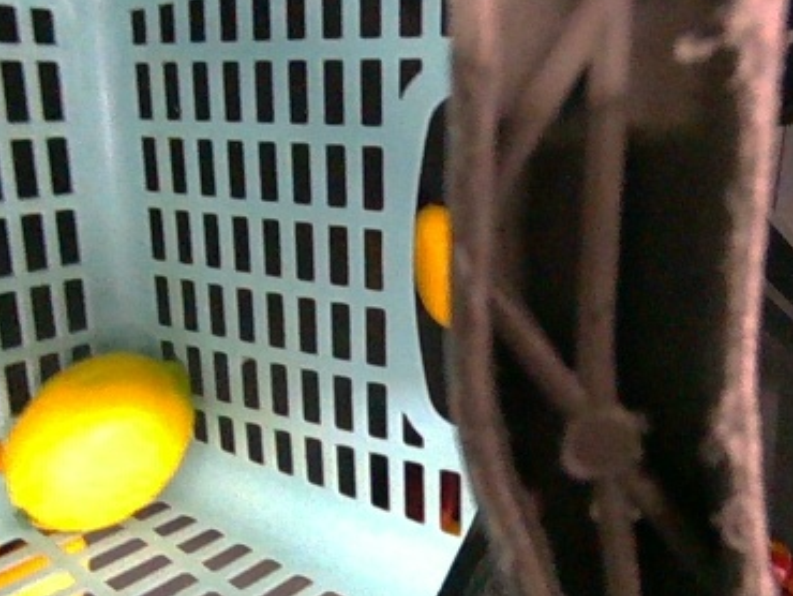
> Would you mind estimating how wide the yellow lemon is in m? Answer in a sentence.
Edge to edge, the yellow lemon spans 0.072 m.
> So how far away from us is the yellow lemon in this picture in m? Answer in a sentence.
The distance from the camera to the yellow lemon comes out to 0.300 m.
